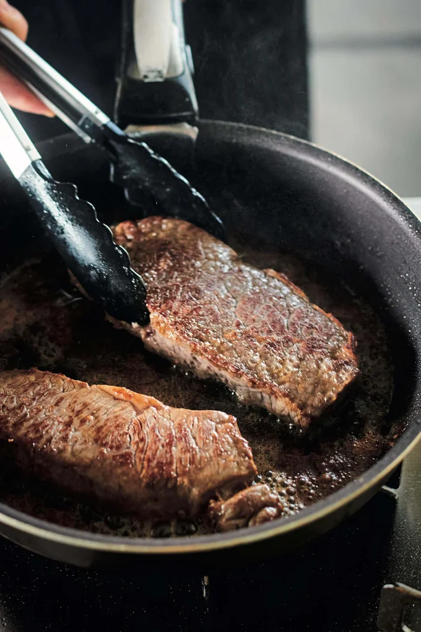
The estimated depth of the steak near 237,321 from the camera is 17.9 inches.
